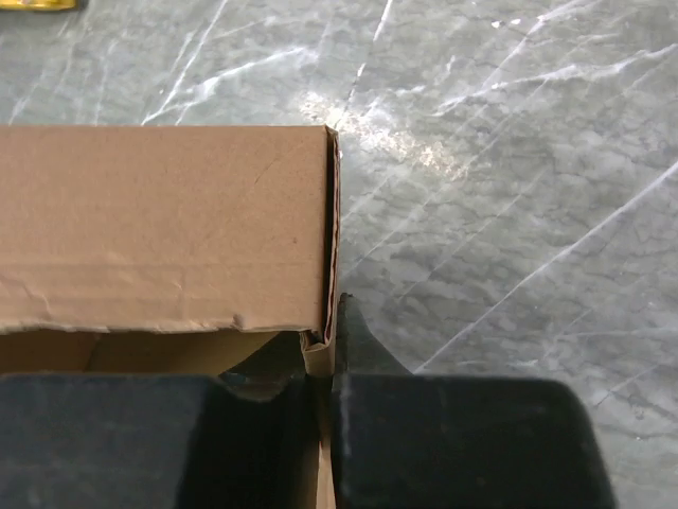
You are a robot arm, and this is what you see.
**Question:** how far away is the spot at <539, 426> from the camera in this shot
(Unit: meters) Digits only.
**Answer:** 0.031

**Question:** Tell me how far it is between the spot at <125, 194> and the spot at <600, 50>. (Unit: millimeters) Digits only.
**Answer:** 248

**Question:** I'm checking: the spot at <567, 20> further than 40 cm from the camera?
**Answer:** no

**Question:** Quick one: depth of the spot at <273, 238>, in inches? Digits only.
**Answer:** 3.5

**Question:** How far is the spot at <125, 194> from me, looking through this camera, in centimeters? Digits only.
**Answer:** 9.4

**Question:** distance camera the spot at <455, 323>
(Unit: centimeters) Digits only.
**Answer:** 25.7

